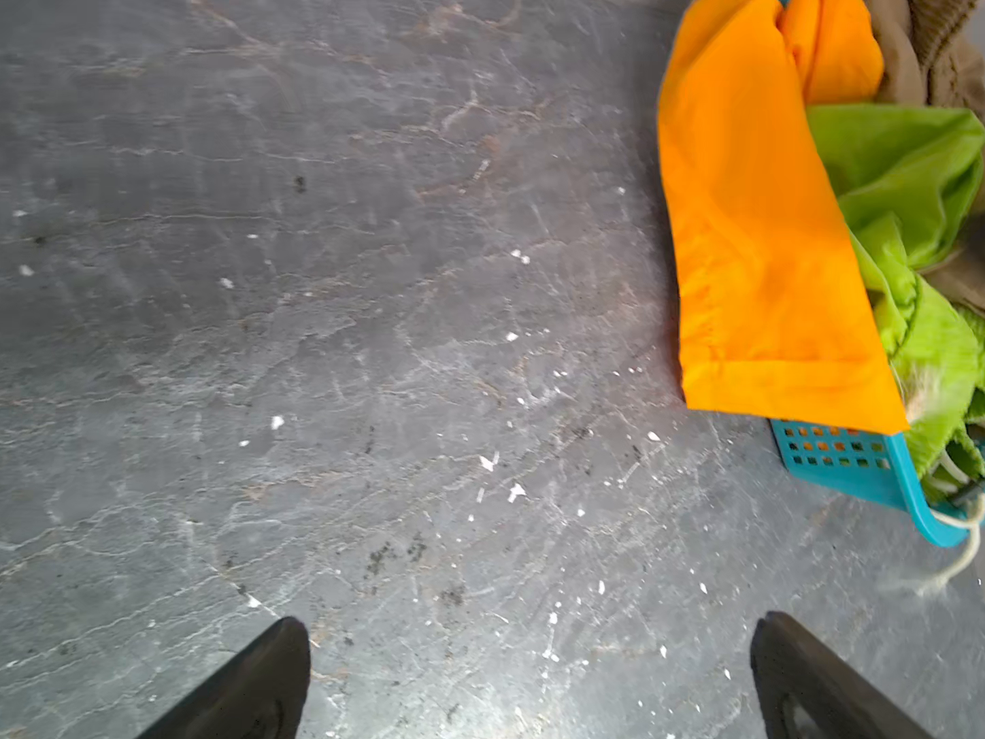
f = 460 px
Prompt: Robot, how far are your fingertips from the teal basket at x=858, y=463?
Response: 31cm.

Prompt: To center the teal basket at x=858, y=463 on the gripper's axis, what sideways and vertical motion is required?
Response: Right: 22cm, down: 9cm.

